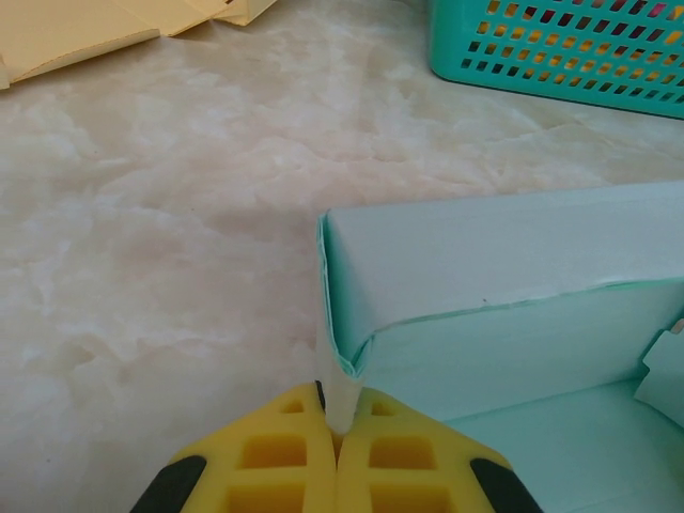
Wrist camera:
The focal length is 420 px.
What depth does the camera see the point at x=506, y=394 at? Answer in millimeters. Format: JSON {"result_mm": 154}
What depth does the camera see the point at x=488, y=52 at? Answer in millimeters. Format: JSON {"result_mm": 266}
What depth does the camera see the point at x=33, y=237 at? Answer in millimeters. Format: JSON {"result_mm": 191}
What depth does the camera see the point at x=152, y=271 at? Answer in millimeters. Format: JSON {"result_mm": 188}
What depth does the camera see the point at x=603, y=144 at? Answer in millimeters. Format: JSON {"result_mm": 275}
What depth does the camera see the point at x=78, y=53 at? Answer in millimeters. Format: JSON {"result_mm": 244}
